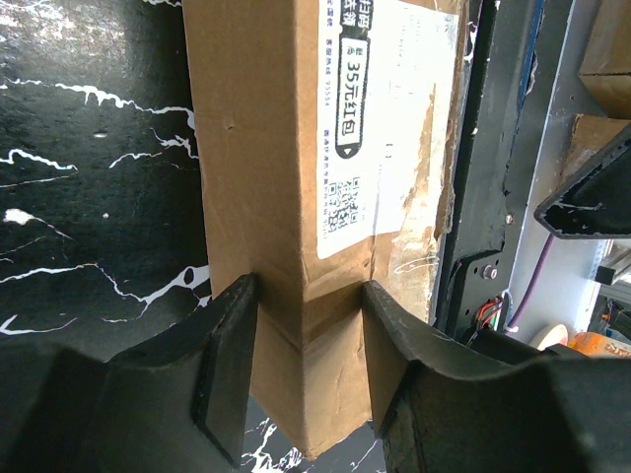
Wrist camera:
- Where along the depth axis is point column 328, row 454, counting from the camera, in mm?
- about 279 mm
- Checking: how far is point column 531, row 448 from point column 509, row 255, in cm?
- about 38.8 cm
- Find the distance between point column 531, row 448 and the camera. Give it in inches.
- about 1.6 in
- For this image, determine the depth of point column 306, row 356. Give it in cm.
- about 12.8 cm
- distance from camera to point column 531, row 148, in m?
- about 0.359 m
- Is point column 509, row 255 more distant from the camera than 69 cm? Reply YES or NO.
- NO
